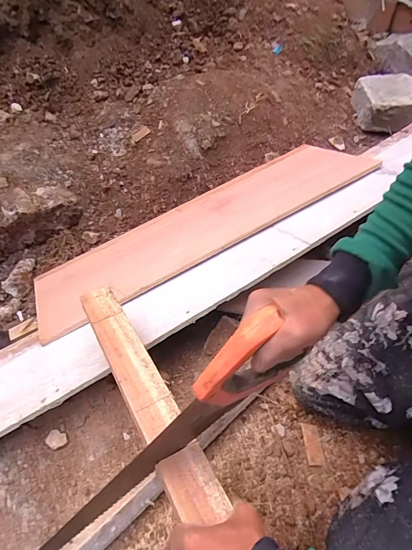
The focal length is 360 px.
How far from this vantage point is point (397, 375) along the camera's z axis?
0.514m

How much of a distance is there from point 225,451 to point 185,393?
0.131 meters

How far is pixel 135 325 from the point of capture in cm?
72.9

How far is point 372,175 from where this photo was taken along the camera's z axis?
93.0 cm

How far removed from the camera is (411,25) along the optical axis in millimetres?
1626

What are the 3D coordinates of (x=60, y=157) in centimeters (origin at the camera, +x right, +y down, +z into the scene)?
(-43.8, -35.4, 108.5)

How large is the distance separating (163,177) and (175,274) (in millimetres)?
416

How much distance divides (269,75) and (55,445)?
4.369ft

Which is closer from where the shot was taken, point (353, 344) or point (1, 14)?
point (353, 344)

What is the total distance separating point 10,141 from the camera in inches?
42.93

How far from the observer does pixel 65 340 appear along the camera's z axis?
2.473 ft

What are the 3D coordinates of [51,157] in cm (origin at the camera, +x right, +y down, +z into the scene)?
(-46.1, -35.1, 107.6)

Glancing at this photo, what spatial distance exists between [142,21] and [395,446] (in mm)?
1477

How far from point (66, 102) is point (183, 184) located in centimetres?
48.1

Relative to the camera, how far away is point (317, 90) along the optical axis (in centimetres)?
131.9

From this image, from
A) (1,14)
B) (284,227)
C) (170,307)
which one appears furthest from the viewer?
(1,14)

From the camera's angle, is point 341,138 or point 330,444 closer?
point 330,444

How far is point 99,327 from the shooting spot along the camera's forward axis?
1.975 feet

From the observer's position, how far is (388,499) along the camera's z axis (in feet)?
1.385

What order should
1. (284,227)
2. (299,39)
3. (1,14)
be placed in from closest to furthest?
(284,227)
(1,14)
(299,39)

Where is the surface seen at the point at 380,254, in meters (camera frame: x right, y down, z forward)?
(0.180, -0.021, 0.371)

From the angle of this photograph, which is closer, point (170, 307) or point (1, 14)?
point (170, 307)

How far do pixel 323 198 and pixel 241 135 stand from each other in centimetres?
41.5
